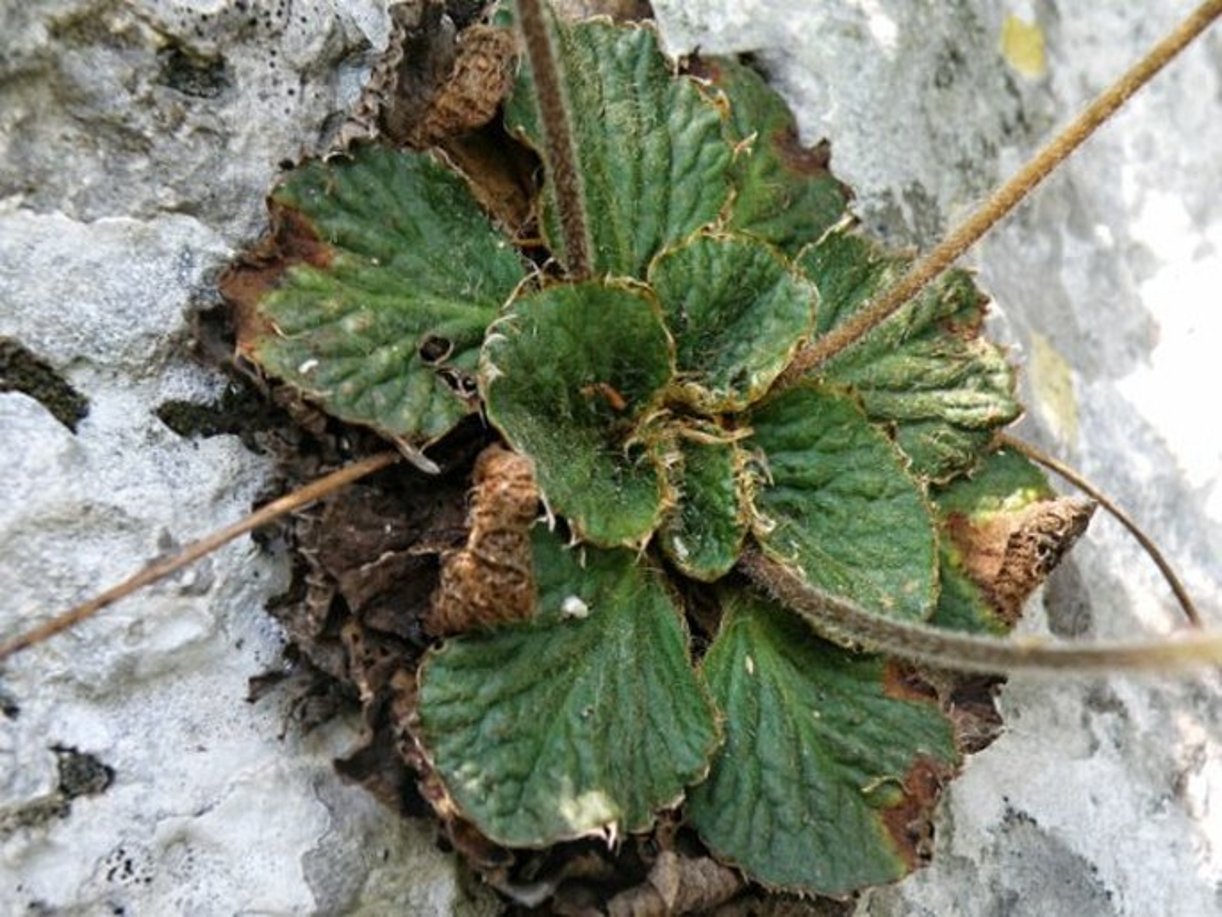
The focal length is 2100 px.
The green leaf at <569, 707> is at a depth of 19 centimeters.
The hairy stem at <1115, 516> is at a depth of 23 centimeters.
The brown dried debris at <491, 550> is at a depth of 18 centimeters.
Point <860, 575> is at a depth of 20 centimeters.
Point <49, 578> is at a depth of 18 centimeters.
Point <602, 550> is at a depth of 20 centimeters.
